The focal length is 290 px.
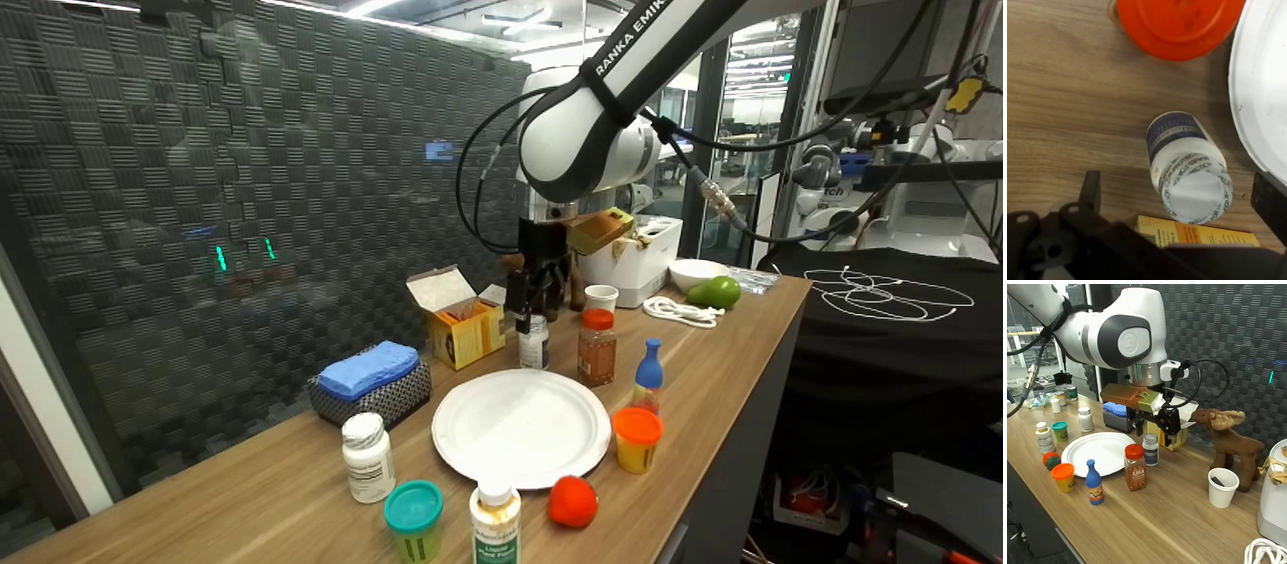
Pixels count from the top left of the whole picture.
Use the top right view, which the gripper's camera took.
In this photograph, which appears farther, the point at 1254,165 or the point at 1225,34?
the point at 1254,165

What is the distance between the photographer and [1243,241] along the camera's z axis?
0.261 m

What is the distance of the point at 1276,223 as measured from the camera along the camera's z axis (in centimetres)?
14.0

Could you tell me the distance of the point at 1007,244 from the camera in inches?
3.52

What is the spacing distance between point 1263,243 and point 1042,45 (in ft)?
0.869

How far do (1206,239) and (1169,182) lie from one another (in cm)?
12.5

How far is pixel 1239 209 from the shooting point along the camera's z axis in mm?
268

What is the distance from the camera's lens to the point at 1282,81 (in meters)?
0.219

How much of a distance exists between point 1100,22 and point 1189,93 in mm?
83

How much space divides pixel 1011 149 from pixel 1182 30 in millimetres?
187

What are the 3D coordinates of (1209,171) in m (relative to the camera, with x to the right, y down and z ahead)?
(0.032, 0.016, 0.150)

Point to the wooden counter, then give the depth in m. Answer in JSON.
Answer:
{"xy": [1028, 97], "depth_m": 0.215}

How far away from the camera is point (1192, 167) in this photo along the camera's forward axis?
0.150 metres

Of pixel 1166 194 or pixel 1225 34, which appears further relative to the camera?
pixel 1166 194

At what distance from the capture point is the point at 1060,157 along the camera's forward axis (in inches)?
9.33

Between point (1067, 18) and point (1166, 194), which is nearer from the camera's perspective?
point (1166, 194)

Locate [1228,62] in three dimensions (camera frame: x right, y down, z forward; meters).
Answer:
(0.059, -0.056, 0.213)

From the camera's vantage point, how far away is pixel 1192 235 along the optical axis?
25.3 cm
